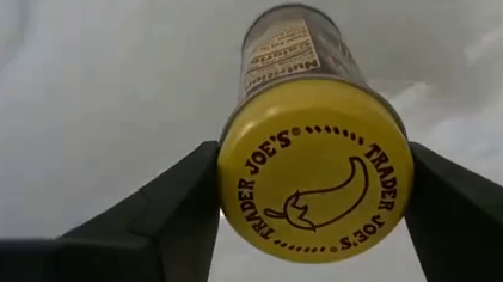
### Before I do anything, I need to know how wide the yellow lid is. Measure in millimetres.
45

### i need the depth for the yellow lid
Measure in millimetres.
91

